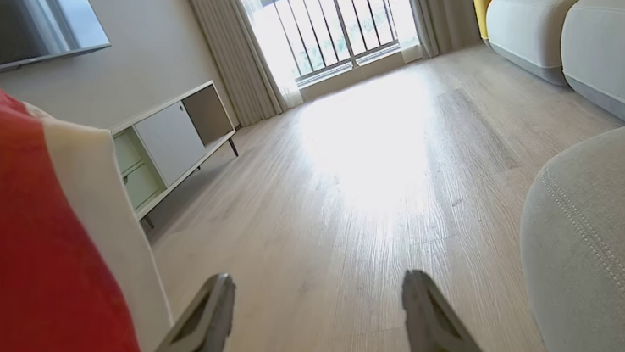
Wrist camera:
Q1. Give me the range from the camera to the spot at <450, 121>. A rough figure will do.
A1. 6 ft.

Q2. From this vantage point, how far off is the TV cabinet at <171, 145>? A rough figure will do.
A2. 7 ft.

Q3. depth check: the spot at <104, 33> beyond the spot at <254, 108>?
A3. Nope.

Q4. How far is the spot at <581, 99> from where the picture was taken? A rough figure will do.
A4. 5 ft.

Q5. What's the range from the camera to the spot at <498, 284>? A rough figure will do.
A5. 3 ft.

